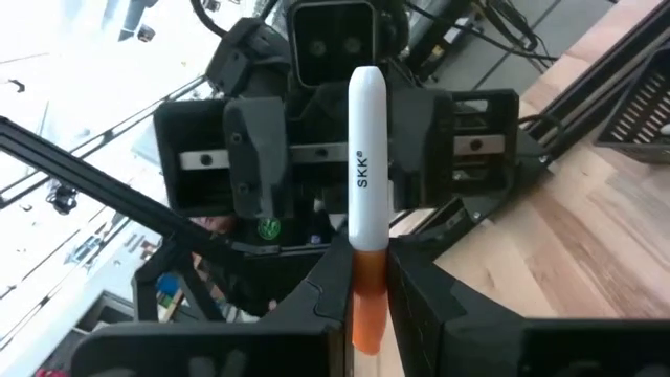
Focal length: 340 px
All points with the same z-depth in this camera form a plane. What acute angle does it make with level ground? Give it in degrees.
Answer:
74
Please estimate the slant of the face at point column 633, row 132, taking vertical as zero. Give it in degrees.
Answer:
12
